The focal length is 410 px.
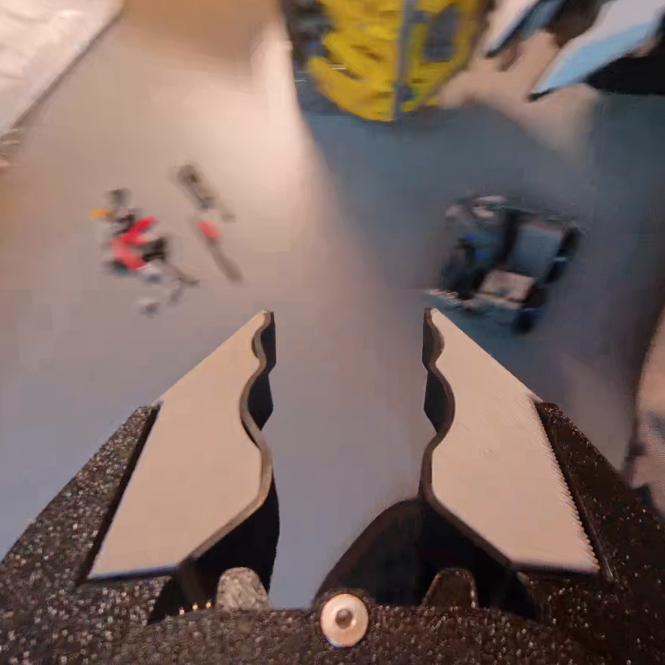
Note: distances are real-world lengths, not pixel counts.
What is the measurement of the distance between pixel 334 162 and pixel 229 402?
10.96 inches

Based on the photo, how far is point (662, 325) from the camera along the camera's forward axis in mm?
260

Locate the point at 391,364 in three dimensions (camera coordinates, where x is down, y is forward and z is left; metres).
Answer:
(0.023, 0.271, -0.040)

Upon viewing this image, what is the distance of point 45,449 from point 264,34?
1.214 ft

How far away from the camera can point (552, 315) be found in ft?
0.908

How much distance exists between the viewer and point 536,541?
6.2 cm

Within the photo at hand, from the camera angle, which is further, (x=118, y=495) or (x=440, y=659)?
(x=118, y=495)

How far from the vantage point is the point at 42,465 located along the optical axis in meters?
0.260

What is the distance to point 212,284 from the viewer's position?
299 millimetres

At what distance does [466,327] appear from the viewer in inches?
10.95

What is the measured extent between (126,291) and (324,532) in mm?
211

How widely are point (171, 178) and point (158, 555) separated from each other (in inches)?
12.71

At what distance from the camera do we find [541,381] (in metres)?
0.261

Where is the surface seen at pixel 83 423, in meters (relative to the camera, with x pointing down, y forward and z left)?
(0.059, 0.269, 0.157)

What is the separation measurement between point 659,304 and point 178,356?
1.088 ft

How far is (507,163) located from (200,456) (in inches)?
12.93

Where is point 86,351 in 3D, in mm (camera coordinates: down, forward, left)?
(15, 286, 163)

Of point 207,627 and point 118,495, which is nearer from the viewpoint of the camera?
point 207,627

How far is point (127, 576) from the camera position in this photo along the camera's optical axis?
0.060 m

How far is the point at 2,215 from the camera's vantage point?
12.89 inches
